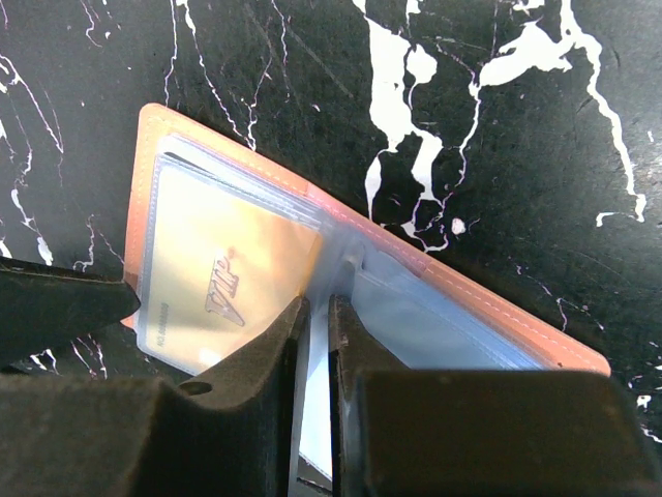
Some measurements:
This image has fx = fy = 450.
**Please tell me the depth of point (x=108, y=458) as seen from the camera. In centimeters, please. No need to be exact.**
3 centimeters.

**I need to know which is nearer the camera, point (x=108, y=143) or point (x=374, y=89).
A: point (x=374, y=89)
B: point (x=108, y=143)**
A

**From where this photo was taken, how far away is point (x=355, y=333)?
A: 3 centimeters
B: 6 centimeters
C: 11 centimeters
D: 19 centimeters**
C

